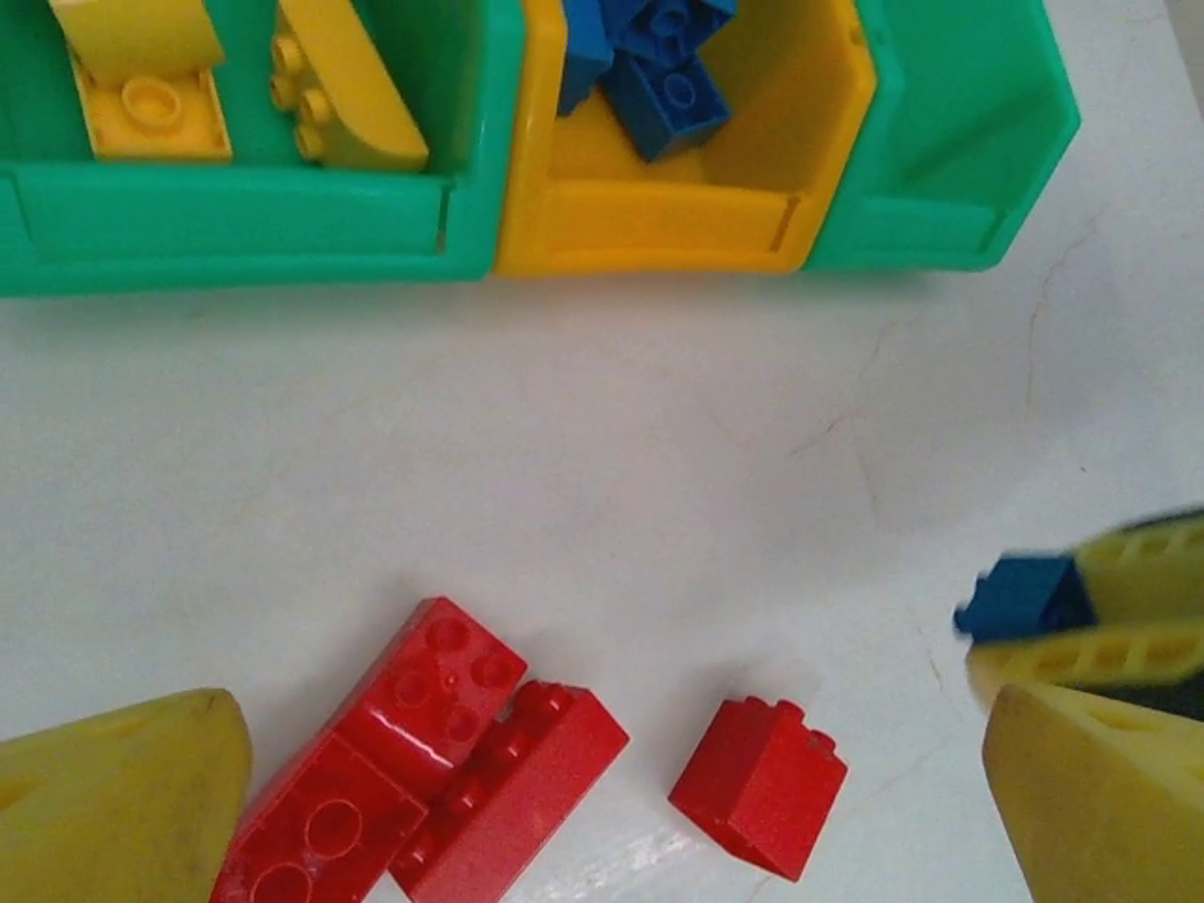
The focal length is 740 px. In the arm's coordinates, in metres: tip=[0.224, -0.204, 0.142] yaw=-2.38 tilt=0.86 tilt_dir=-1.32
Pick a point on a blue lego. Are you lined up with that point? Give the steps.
Blue lego: pixel (1035, 597)
Where the gripper would land if lowered vertically: (404, 693)
Gap right in the picture ≈ 0.141 m
Gap up in the picture ≈ 0.022 m
Picture right, in the arm's axes = (cos(yaw), sin(yaw)) = (cos(-2.38), sin(-2.38)) = (-0.724, -0.690)
Picture up, in the arm's axes = (-sin(yaw), cos(yaw)) = (0.690, -0.724)
Move = gap right × picture right + gap up × picture up = 0.141 × (-0.724, -0.690) + 0.022 × (0.690, -0.724) = (-0.087, -0.113) m
New position = tip + move = (0.224, -0.204) + (-0.087, -0.113) = (0.137, -0.317) m
Distance to move = √((-0.087)² + (-0.113)²) = 0.143 m
Lined up (within 0.02 m)? 0.143 ≥ 0.02, so no
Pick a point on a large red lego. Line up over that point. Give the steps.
Large red lego: pixel (759, 785)
Where the gripper would land if lowered vertically: (404, 693)
Gap right in the picture ≈ 0.103 m
Gap up in the picture ≈ -0.029 m
Picture right, in the arm's axes = (cos(yaw), sin(yaw)) = (cos(-2.38), sin(-2.38)) = (-0.724, -0.690)
Picture up, in the arm's axes = (-sin(yaw), cos(yaw)) = (0.690, -0.724)
Move = gap right × picture right + gap up × picture up = 0.103 × (-0.724, -0.690) + (-0.029) × (0.690, -0.724) = (-0.095, -0.050) m
New position = tip + move = (0.224, -0.204) + (-0.095, -0.050) = (0.129, -0.254) m
Distance to move = √((-0.095)² + (-0.050)²) = 0.107 m
Lined up already (within 0.02 m)? 0.107 ≥ 0.02, so no
